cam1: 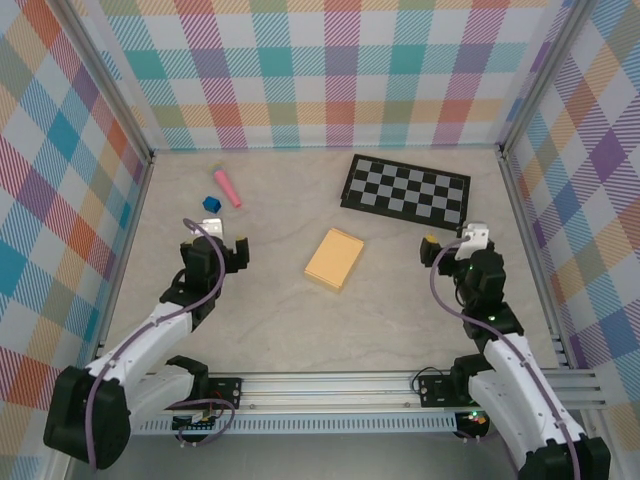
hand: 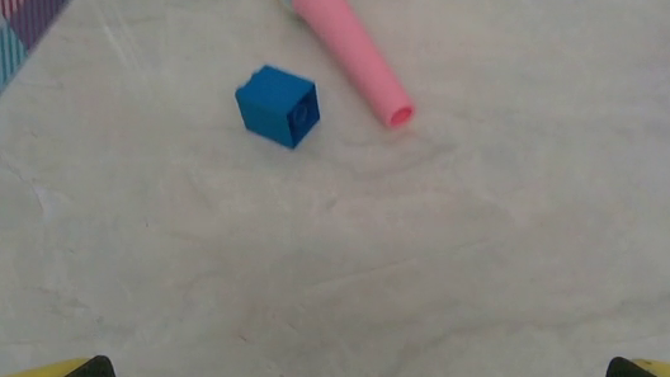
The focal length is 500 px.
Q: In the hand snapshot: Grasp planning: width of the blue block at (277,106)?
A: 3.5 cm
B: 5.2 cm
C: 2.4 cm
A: B: 5.2 cm
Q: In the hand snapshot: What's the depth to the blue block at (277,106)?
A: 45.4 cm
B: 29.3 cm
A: B: 29.3 cm
